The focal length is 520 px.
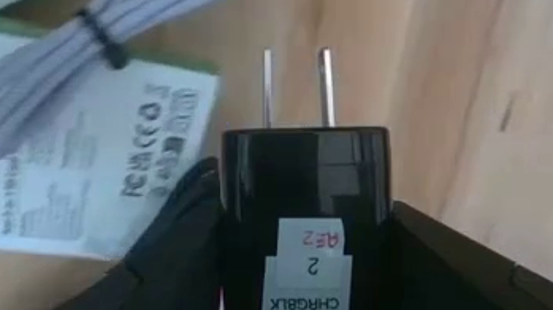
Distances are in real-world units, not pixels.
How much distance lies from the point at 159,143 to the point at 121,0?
0.049m

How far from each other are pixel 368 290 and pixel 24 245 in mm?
136

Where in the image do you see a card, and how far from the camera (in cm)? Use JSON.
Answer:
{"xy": [86, 160], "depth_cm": 16.8}

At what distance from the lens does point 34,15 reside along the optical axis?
0.162 meters

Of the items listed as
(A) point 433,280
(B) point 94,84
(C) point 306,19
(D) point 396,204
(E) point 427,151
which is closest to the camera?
(A) point 433,280

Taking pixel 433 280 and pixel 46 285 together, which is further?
pixel 46 285

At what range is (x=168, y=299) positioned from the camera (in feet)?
0.212

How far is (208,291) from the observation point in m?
0.084

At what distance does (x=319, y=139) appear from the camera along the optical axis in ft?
0.310

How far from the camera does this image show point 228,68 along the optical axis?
7.25 inches

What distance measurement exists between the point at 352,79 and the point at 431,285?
0.397 ft

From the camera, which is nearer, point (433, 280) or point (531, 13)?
point (433, 280)

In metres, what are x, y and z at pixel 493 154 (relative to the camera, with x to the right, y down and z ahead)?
(0.090, -0.001, 0.217)

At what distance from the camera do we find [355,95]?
19.6 cm

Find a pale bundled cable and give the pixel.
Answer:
(62,65)

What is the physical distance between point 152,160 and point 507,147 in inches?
5.69

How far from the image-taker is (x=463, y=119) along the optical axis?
0.681 ft

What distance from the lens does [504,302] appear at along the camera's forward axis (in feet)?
0.216

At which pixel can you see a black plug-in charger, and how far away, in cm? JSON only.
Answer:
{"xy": [303, 207], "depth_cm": 9.5}

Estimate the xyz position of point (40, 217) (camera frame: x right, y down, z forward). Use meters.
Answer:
(-0.082, 0.022, 0.176)
